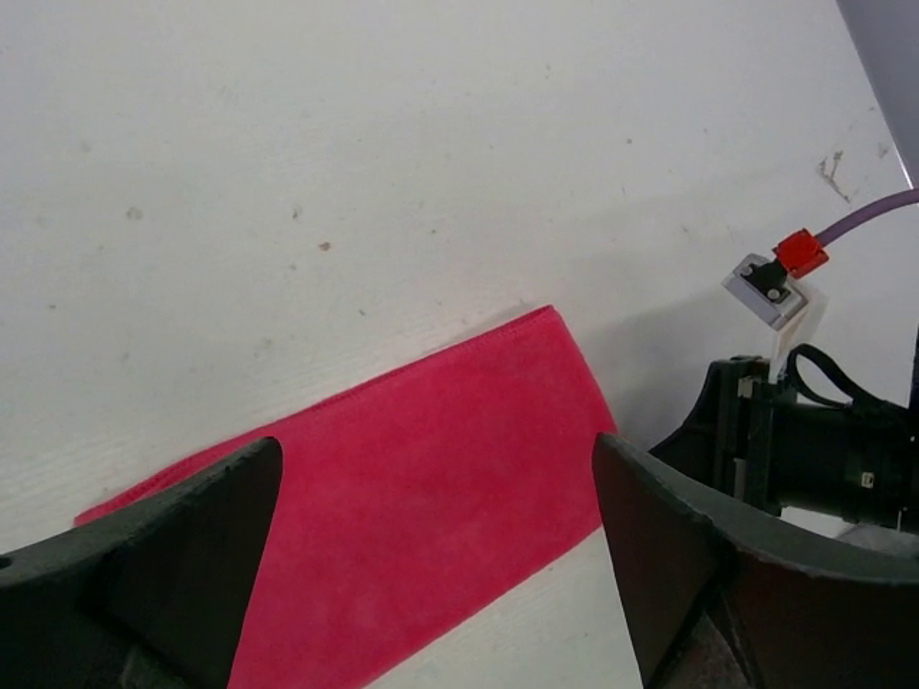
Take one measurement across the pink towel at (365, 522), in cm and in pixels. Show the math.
Physical span ≈ 15.1 cm
Edge pixels: (316, 404), (419, 648)
Apparent span = √((419 - 316)² + (648 - 404)²) = 265 px
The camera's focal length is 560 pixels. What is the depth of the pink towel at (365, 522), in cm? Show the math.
Depth = focal length · physical span / apparent span = 560 · 15.1 / 265 = 31.9 cm
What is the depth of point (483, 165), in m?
0.390
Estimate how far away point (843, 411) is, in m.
0.280
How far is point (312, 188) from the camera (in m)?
0.352
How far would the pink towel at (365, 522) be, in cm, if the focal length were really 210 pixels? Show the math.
Depth = focal length · physical span / apparent span = 210 · 15.1 / 265 = 12.0 cm
